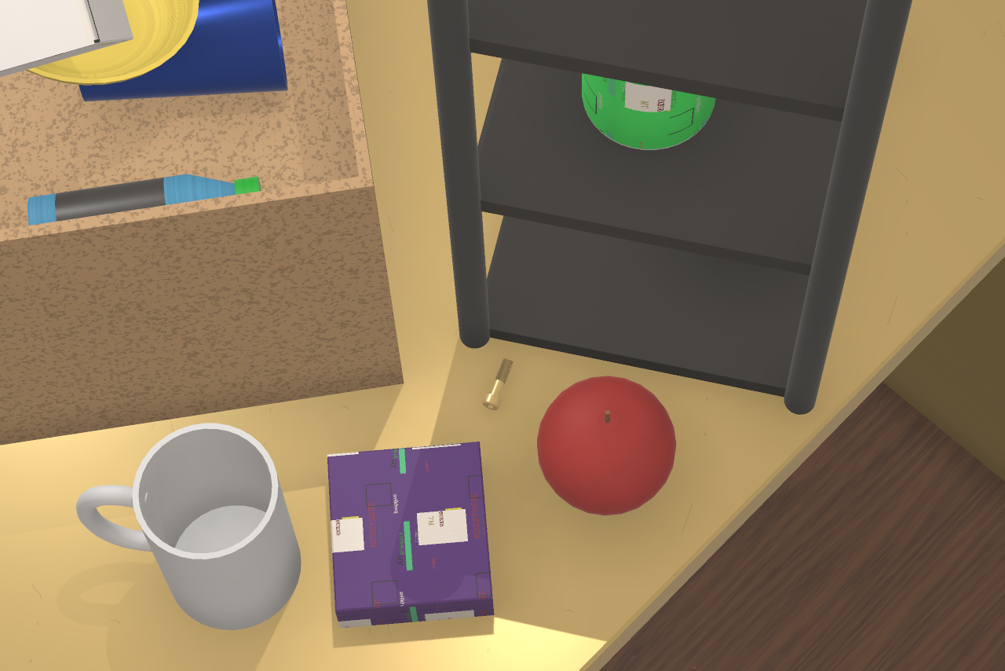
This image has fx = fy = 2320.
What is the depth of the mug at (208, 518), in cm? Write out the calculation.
Real size ≈ 8.1 cm
Endpoints: (162, 573), (266, 451)
Apparent size = √((266 - 162)² + (573 - 451)²) = 160 px
Depth = focal length × real size / apparent size = 2320 × 8.1 / 160 = 117.5 cm
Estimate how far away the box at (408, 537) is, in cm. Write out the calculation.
Real size ≈ 9.0 cm
Endpoints: (401, 448), (415, 621)
Apparent size = √((415 - 401)² + (621 - 448)²) = 174 px
Depth = focal length × real size / apparent size = 2320 × 9.0 / 174 = 120.0 cm
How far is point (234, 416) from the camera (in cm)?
125.1
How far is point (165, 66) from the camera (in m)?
1.283
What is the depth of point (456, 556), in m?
1.184
